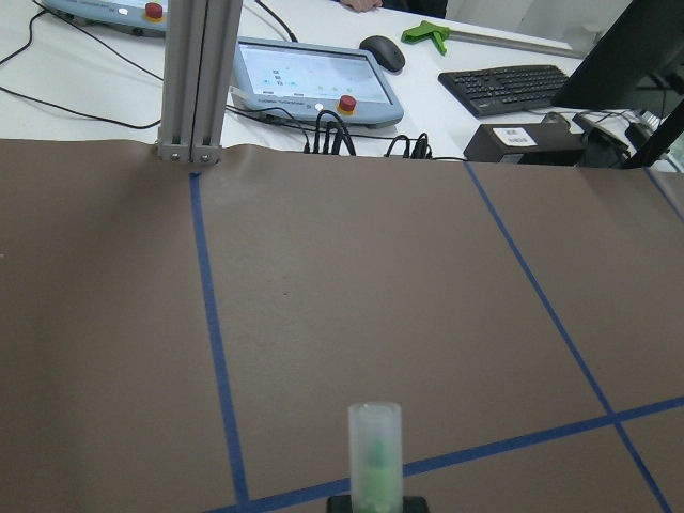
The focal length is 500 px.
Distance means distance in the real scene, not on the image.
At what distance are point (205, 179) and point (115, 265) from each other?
6.01 inches

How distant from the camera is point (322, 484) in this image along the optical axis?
38.7 centimetres

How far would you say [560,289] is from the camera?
24.96 inches

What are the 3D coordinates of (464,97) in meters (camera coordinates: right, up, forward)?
(0.271, 0.357, 1.100)

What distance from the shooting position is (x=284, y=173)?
23.99 inches

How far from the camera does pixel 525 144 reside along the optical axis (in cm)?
93.2

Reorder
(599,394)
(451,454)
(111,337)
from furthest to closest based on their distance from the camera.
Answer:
1. (599,394)
2. (451,454)
3. (111,337)

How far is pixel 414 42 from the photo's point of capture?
1.24 m

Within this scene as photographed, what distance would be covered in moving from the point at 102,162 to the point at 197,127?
107 mm

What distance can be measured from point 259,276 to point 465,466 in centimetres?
26.0

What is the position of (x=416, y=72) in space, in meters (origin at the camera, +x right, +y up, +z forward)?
(0.171, 0.430, 1.143)

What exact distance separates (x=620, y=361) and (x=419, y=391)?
0.913 feet

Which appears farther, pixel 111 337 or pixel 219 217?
pixel 219 217

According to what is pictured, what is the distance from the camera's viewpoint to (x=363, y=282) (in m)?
0.54

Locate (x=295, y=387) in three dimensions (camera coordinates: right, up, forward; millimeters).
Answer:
(-41, -112, 433)

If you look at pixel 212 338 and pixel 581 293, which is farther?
pixel 581 293

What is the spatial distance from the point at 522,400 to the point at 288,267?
0.27m

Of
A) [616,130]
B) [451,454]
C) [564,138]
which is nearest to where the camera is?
[451,454]

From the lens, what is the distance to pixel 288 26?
110.4cm

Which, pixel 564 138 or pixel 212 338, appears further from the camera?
pixel 564 138

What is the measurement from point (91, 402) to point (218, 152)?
310 millimetres

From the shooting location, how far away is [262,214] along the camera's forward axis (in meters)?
0.55

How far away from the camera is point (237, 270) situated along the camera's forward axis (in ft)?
1.62
